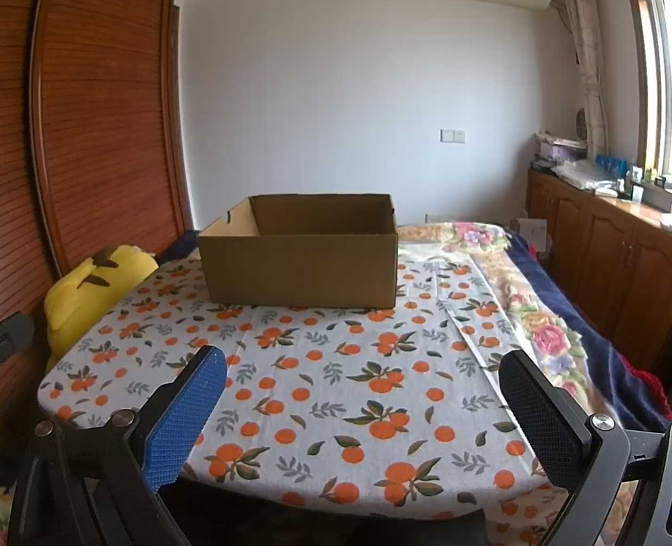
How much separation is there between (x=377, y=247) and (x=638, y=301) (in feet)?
4.313

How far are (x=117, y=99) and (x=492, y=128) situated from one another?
2.159 m

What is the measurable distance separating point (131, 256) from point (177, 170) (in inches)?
27.32

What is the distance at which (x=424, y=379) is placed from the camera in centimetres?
35.9

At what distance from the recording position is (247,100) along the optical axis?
6.594 feet

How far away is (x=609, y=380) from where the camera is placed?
547mm

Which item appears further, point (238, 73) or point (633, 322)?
point (238, 73)

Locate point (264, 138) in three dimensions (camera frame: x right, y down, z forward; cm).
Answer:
(-50.9, -92.5, 212.7)

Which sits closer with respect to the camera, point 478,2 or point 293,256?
point 293,256

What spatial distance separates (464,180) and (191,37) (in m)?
2.292

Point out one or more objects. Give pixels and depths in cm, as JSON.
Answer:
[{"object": "bed", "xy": [543, 323], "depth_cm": 79.2}]

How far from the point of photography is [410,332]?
17.37 inches

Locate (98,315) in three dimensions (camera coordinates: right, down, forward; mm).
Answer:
(-574, 109, 638)

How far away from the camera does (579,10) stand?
1097mm

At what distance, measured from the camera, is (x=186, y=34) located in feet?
5.863

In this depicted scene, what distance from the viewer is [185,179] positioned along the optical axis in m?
2.294

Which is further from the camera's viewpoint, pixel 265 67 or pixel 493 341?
pixel 265 67

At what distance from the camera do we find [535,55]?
5.260ft
